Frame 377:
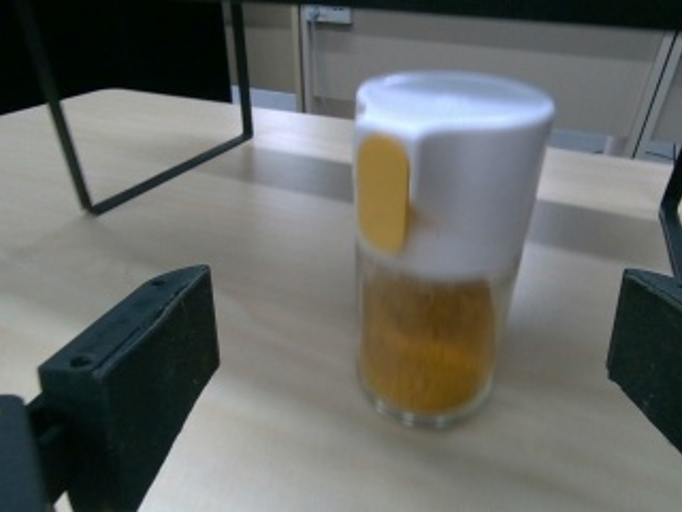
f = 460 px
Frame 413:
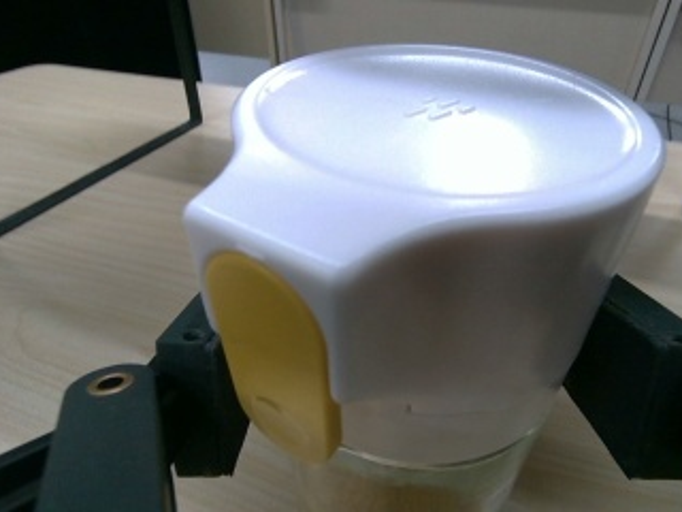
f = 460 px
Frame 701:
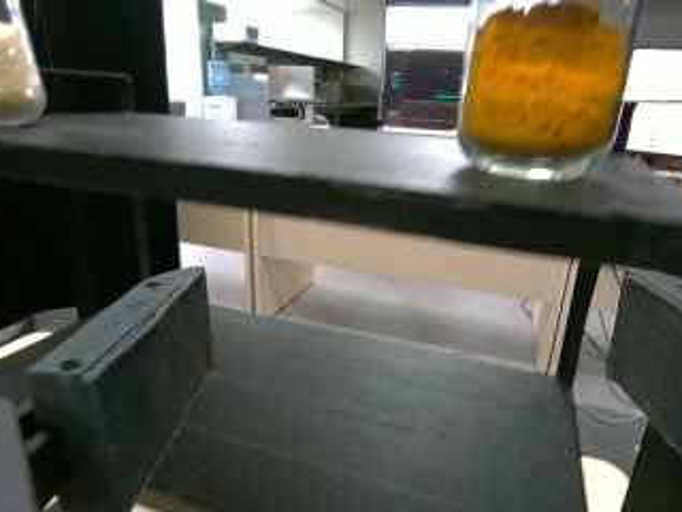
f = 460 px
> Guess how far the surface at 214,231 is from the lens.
1787 millimeters.
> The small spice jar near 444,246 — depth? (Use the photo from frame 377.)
111 millimeters.
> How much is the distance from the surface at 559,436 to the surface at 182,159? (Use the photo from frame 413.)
304 millimeters.
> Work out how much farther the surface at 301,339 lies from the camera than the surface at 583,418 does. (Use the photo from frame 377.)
38 millimeters.
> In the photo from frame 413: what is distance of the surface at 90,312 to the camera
221 millimeters.
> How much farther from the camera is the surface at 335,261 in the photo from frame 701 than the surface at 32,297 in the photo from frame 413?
1387 millimeters.
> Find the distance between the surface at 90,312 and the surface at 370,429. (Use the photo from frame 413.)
195 millimeters.
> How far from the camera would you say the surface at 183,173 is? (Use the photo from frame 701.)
175 millimeters.
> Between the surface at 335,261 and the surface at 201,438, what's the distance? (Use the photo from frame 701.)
1364 millimeters.
